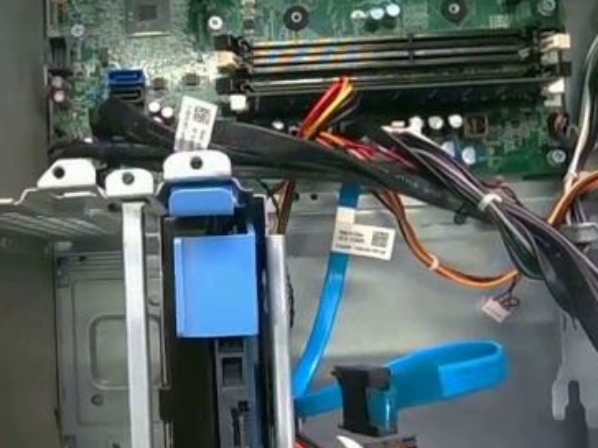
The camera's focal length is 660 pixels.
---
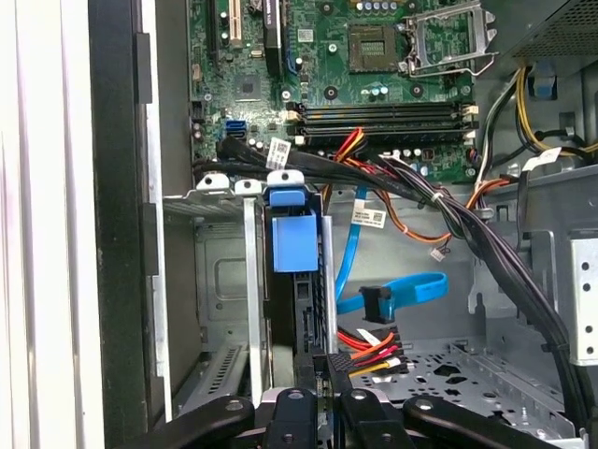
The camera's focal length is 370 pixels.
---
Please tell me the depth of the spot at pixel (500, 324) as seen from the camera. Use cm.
approx. 30.4 cm
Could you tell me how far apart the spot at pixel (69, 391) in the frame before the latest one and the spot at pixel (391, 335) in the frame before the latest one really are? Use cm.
approx. 16.0 cm
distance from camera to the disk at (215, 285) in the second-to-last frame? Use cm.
approx. 16.7 cm
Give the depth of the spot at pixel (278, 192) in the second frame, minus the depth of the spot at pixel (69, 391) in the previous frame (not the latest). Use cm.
-13.4 cm
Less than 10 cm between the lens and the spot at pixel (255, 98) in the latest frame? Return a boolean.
false
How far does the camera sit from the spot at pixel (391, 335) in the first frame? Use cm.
approx. 32.8 cm
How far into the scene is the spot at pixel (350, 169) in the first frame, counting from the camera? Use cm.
approx. 25.2 cm
